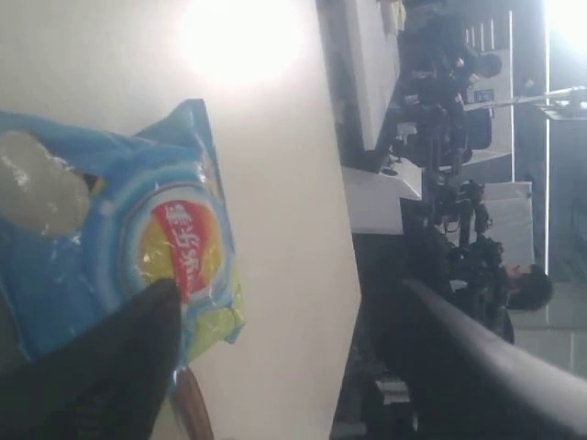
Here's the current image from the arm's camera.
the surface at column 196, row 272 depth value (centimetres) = 19.0
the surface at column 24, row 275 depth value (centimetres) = 14.0
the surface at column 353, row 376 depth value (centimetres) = 210.3
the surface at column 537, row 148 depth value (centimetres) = 384.6
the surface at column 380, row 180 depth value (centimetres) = 177.3
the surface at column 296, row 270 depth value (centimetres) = 46.0
